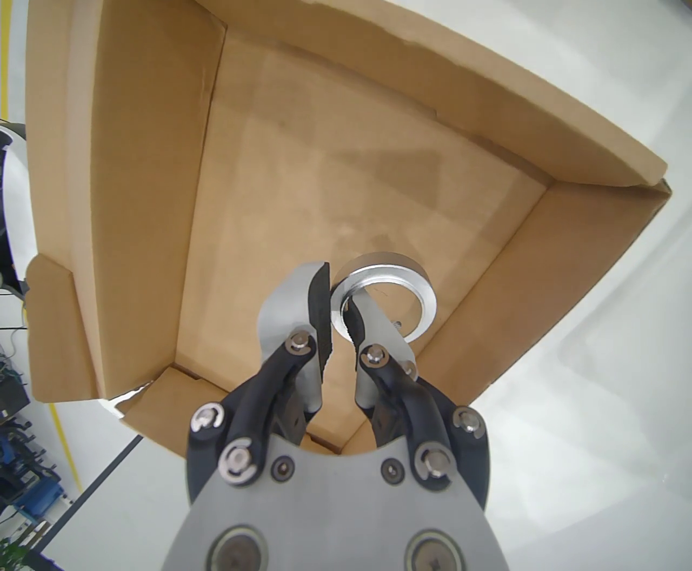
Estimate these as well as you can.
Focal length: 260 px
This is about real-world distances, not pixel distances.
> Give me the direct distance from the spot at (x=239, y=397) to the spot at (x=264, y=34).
179 millimeters.
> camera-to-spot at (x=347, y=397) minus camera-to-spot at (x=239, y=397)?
155 millimeters.
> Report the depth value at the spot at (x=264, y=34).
131 millimeters.
